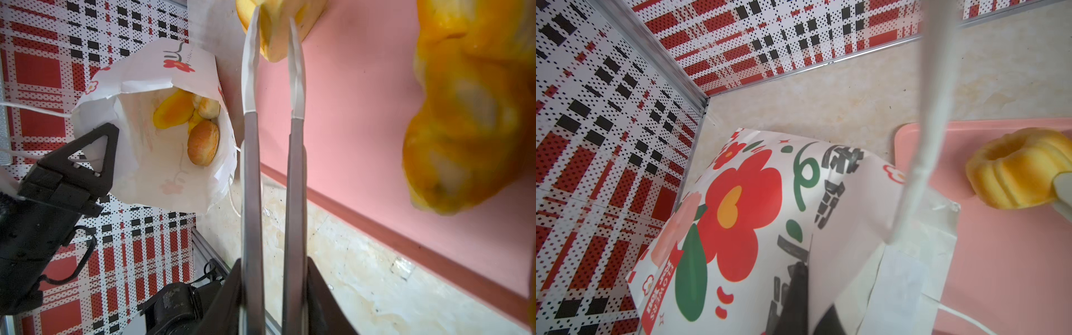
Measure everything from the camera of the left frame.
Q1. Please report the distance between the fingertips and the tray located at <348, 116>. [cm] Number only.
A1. 14.1

